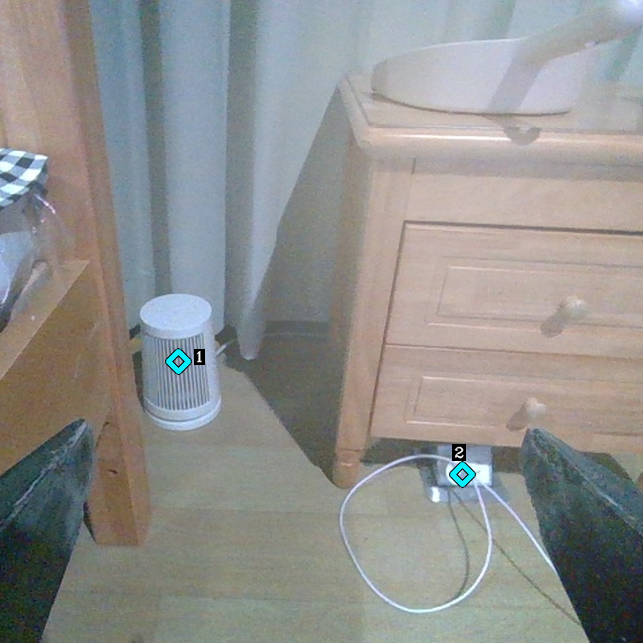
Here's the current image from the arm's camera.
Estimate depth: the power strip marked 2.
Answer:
Maybe 0.793 m.
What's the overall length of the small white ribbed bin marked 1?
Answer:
0.236 m end to end.
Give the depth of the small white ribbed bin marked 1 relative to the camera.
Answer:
0.865 m or so.
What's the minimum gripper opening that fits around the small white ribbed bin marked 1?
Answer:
About 0.123 m across.
